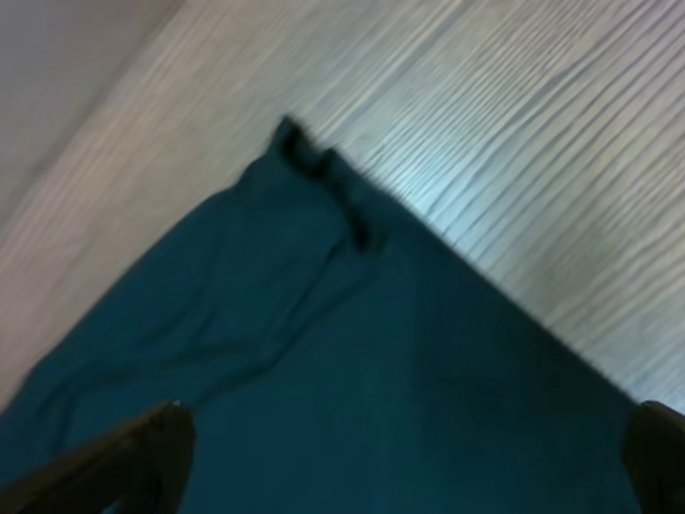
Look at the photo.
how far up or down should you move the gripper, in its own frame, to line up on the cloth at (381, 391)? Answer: Go 6.6 in down.
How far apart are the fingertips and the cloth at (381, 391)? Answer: The cloth lies roughly 10.5 in from the fingertips.
